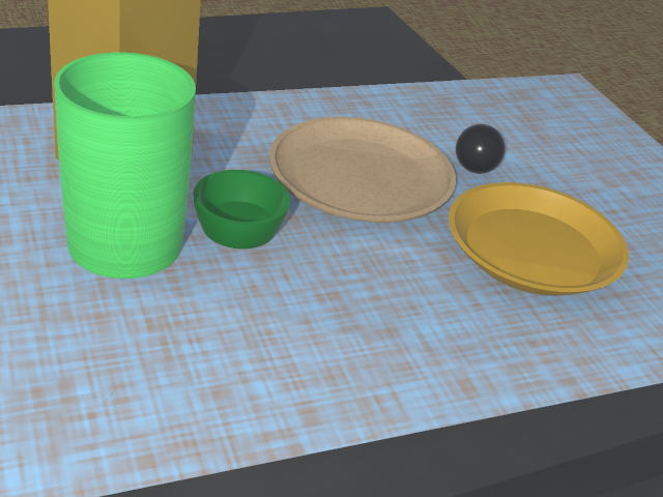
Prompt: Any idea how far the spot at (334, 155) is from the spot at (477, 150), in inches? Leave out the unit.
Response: 4

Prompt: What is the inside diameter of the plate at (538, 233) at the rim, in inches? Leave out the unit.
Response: 5

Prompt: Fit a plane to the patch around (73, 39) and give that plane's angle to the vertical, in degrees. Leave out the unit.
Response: 0

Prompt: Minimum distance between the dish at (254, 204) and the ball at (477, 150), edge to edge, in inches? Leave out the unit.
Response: 6

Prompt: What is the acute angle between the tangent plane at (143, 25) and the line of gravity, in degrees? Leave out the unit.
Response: 0

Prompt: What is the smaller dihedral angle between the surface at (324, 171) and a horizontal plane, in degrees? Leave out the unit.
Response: 0

